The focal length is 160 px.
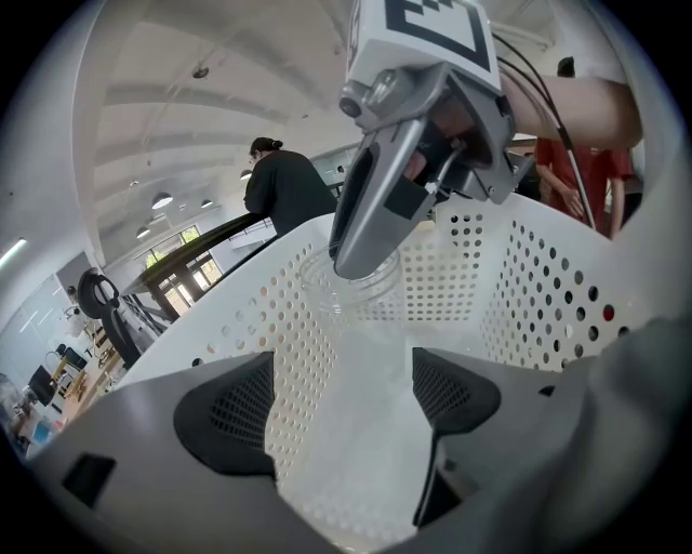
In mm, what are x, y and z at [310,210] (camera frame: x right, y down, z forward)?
(-201, -377, 922)

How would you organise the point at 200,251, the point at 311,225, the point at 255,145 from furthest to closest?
the point at 255,145
the point at 200,251
the point at 311,225

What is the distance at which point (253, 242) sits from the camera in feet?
21.053

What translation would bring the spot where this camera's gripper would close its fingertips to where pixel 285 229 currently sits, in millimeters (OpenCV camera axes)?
(-370, -324, 845)

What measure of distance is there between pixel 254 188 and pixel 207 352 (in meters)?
0.978

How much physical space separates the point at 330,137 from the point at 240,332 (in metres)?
6.179

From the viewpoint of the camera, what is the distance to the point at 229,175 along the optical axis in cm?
488.8

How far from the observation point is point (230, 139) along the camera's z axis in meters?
3.521

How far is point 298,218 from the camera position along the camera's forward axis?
91.7cm

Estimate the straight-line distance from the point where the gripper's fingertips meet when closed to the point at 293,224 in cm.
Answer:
94.5

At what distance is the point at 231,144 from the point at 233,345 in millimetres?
6603

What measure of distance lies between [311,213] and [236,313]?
89.2 cm

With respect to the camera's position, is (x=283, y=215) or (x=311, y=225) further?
(x=283, y=215)

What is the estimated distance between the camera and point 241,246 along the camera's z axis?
656.0 centimetres

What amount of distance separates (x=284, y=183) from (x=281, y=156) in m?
0.191

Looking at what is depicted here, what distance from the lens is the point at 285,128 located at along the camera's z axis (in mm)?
4222

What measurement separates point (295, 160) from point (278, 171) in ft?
0.471

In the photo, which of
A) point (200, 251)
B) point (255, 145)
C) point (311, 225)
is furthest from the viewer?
point (255, 145)

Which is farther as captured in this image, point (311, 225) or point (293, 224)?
point (293, 224)

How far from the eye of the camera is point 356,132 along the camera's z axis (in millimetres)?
4208

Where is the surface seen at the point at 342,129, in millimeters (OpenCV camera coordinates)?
(-76, -4603, 4187)

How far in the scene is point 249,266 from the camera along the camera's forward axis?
0.150 m

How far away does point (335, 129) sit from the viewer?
4.203m

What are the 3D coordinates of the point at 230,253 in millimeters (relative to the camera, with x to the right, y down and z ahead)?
(-5170, -907, 6512)
